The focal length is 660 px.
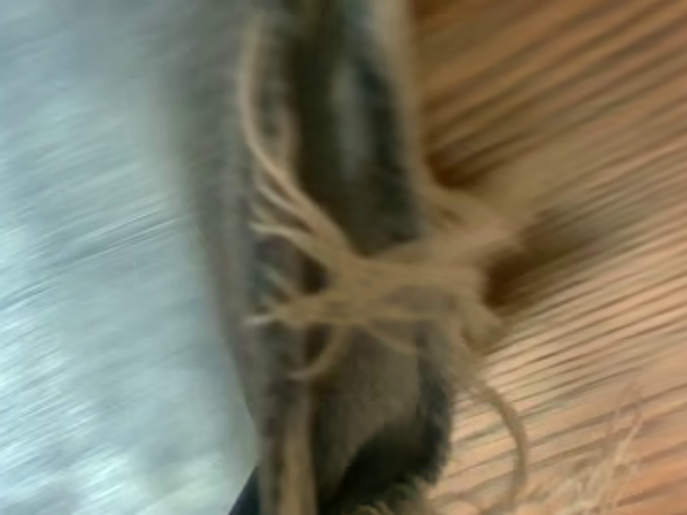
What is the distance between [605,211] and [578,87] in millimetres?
27

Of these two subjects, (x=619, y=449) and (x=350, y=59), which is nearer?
(x=350, y=59)

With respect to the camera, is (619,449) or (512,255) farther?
(619,449)

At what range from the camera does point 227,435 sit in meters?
0.17

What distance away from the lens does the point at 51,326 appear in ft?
0.54

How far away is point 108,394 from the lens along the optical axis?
0.17 metres

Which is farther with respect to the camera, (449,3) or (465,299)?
(465,299)

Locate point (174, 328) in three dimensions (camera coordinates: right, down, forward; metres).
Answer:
(-0.042, 0.017, 0.160)

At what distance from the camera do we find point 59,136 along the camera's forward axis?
0.14 metres

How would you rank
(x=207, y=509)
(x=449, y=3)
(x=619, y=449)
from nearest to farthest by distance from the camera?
(x=449, y=3) < (x=619, y=449) < (x=207, y=509)

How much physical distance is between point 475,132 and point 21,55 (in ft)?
0.31

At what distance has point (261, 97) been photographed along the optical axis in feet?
0.42

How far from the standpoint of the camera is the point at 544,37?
121 millimetres

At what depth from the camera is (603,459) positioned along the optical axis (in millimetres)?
168

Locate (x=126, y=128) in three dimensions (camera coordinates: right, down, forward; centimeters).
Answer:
(-4.6, -2.7, 13.6)

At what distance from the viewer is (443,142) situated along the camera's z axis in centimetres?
13.2

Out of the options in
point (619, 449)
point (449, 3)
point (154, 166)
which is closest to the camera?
point (449, 3)

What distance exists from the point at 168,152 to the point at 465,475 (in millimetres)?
112

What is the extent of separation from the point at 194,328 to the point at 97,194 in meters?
0.04

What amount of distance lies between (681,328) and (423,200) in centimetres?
6.5

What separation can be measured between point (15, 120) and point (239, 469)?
105mm

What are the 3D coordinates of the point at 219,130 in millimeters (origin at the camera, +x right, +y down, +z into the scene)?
(-26, -26, 134)

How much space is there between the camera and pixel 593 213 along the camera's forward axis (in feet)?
0.45
